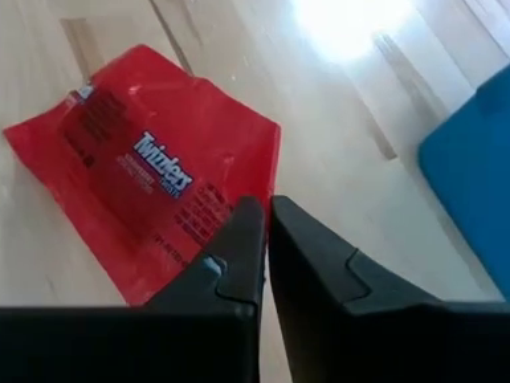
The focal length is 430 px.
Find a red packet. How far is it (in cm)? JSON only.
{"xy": [147, 153], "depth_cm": 13.6}
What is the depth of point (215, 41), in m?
0.211
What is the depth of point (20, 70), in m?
0.170
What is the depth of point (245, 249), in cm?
7.5
